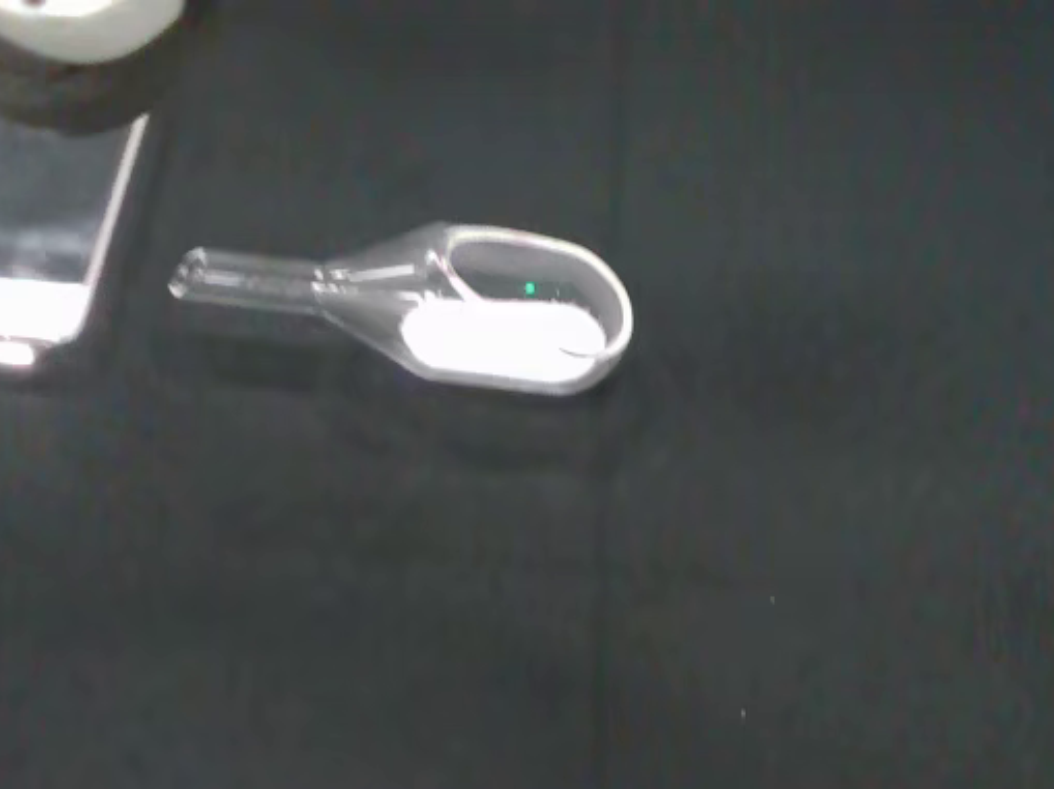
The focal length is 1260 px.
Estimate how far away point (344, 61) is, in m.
0.355
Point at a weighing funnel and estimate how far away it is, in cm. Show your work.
Pixel: (444, 324)
Endpoints: (178, 263), (633, 328)
Span in pixels = sqrt((633 - 178)^2 + (328 - 263)^2) = 460 px
Actual span: about 11.3 cm
Distance = focal length * actual span / span in pixels = 1260 * 11.3 / 460 = 31.0 cm
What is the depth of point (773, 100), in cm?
35.5
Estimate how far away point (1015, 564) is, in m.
0.281
